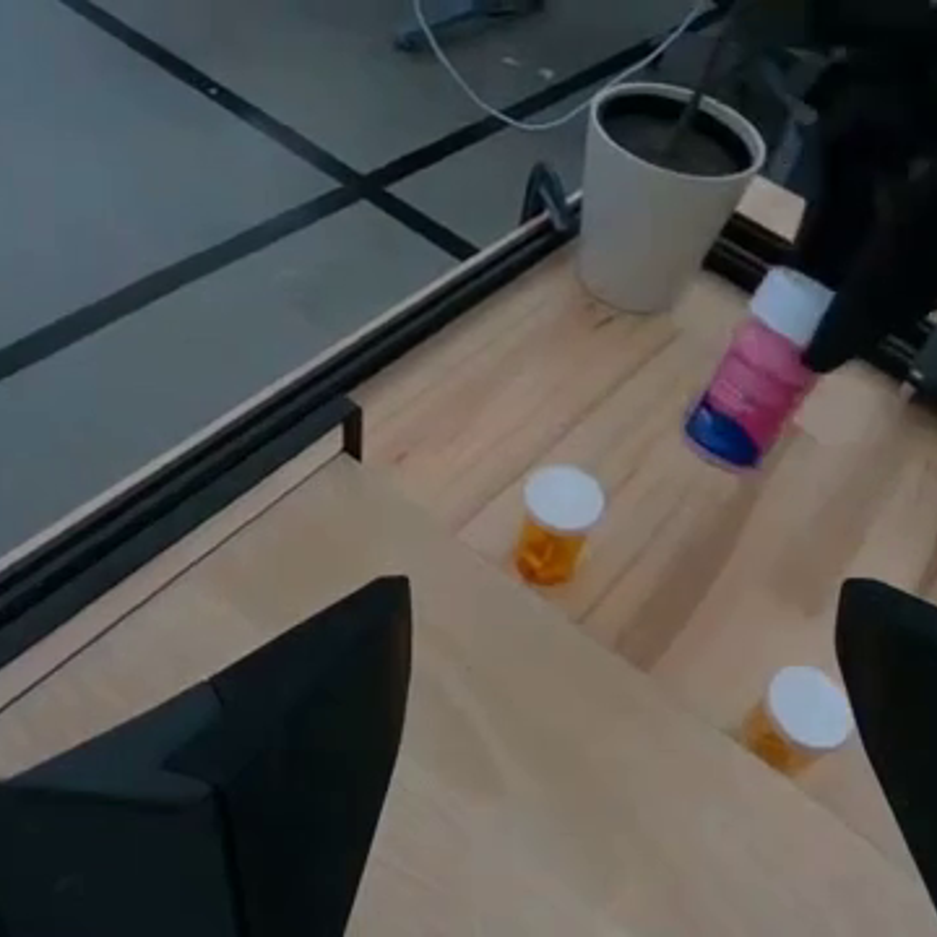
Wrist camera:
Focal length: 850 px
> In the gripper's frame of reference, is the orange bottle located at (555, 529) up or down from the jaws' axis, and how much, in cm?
13.3 down
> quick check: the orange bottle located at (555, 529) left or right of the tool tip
left
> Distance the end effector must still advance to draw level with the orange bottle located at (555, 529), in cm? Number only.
33.5
